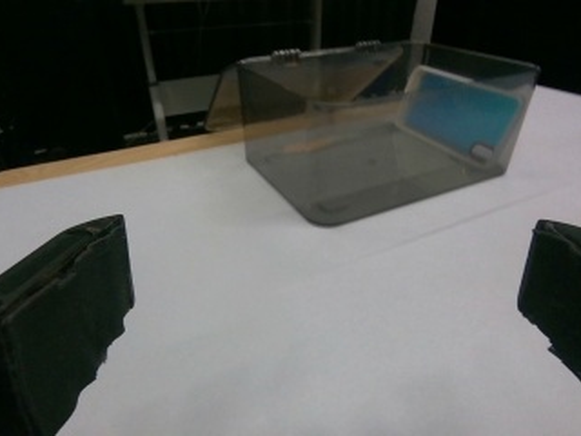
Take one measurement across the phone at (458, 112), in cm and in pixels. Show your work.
Physical size ≈ 5.7 cm
Endpoints: (444, 150), (471, 78)
Size in the image = sqrt((471 - 444)^2 + (150 - 78)^2) = 77 px
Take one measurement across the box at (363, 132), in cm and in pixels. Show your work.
Physical size ≈ 25.3 cm
Endpoints: (246, 144), (524, 116)
Size in the image = sqrt((524 - 246)^2 + (144 - 116)^2) = 279 px
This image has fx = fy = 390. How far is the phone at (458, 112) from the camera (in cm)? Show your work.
Distance from the camera = focal length * physical size / size in the image = 390 * 5.7 / 77 = 28.9 cm
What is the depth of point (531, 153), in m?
0.424
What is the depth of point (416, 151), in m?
0.307
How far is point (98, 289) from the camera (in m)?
0.076
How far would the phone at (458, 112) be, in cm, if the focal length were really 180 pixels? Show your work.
Distance from the camera = focal length * physical size / size in the image = 180 * 5.7 / 77 = 13.3 cm
